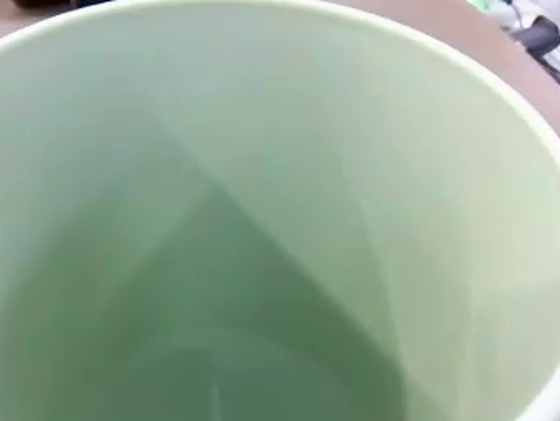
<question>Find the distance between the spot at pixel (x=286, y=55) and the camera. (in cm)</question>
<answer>roughly 11.8 centimeters</answer>
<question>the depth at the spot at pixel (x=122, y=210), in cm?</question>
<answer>roughly 12.7 centimeters</answer>
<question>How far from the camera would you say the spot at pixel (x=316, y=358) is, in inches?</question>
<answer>roughly 5.8 inches</answer>
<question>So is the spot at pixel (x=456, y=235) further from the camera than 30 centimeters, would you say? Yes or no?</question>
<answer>no</answer>
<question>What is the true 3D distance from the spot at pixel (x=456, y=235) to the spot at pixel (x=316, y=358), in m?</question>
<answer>roughly 0.056 meters</answer>
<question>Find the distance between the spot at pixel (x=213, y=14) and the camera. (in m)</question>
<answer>roughly 0.114 meters</answer>
